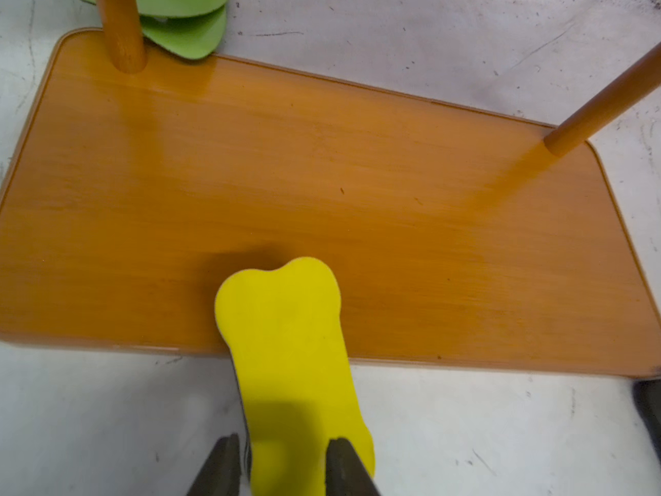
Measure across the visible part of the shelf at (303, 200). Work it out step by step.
True span ≈ 30.1 cm
Opposite edges: (3, 183), (622, 219)
Apparent span = √((622 − 3)² + (219 − 183)²) = 620 px
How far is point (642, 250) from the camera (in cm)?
20.3
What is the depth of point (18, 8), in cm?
16.8
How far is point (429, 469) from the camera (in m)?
0.132
